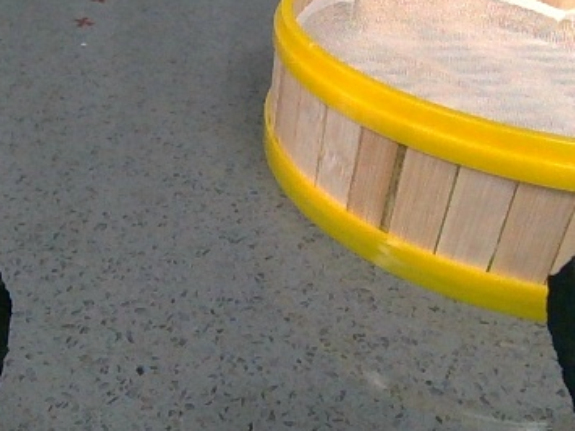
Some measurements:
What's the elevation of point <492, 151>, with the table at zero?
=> ~59 millimetres
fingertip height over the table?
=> ~86 millimetres
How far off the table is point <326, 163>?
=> ~29 millimetres
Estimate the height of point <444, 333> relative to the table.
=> ~0 millimetres
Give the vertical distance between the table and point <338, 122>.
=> ~48 millimetres
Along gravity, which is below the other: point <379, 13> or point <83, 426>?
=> point <83, 426>
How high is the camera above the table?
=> ~157 millimetres
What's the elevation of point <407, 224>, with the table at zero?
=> ~23 millimetres
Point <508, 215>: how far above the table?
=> ~38 millimetres
